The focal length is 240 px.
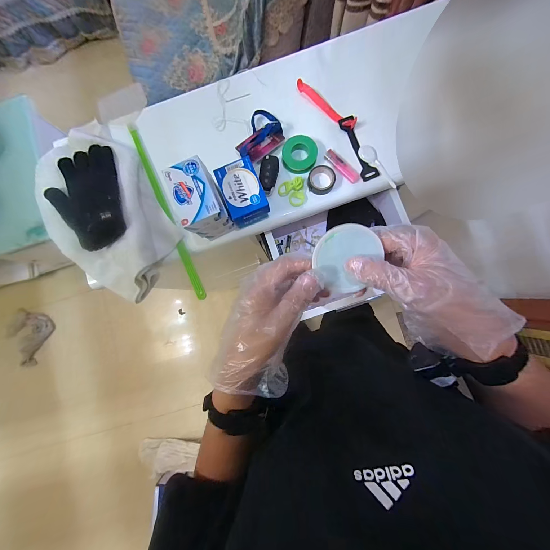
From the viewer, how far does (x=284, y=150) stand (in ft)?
1.472

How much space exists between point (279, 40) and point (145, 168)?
102.5 cm

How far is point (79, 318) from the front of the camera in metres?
1.588

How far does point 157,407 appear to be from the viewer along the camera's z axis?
1.675 metres

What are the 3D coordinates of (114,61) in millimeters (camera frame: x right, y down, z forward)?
(-1191, -1588, 1771)

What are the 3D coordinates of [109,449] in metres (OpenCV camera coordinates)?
(-1.042, 1.101, 1.501)

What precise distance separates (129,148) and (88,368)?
1.620m

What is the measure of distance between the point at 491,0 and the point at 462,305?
85.7cm

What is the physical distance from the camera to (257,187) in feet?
1.303

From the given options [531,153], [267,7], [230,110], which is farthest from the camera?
[267,7]

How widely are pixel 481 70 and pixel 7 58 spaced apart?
264.7 cm

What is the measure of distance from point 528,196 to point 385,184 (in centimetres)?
52.9

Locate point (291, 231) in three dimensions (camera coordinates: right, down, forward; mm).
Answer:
(39, -105, 578)

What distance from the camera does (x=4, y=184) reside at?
1211 millimetres

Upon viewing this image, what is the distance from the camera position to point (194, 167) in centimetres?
36.2

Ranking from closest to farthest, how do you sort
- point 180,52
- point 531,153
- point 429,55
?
point 531,153
point 429,55
point 180,52

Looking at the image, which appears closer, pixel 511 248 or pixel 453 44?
pixel 453 44

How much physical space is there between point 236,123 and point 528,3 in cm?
71.9

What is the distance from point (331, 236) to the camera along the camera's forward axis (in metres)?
0.214

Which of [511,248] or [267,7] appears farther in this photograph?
[267,7]

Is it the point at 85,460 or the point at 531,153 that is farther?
the point at 85,460

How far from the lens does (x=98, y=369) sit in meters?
1.532

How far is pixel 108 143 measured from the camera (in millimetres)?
476
